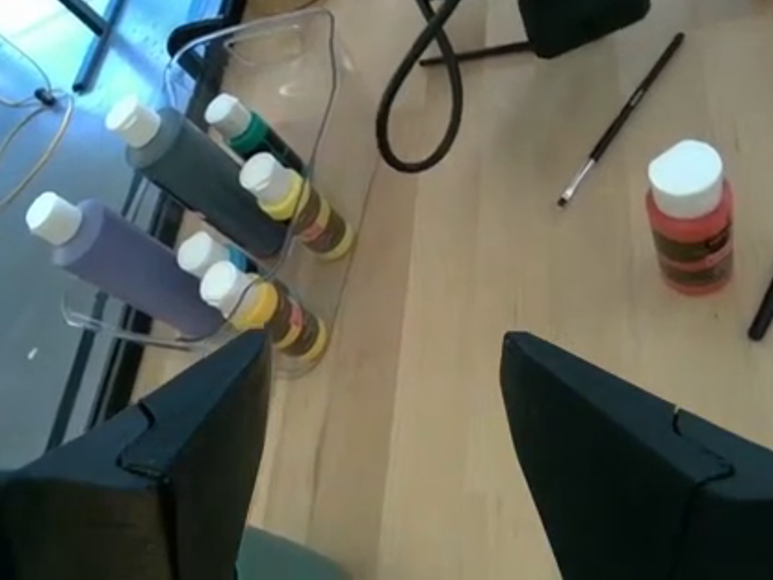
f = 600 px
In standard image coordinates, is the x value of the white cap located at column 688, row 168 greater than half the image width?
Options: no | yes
yes
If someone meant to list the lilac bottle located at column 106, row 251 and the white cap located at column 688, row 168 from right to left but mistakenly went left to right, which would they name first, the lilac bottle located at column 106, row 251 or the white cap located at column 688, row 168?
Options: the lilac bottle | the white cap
the lilac bottle
